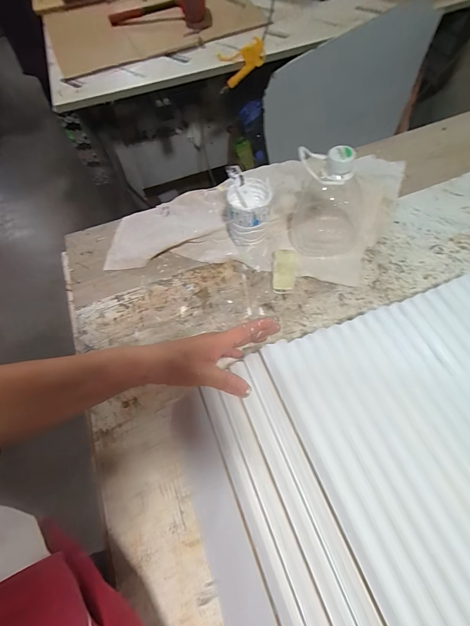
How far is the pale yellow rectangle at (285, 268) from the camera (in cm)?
46.3
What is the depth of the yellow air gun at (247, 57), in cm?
84.1
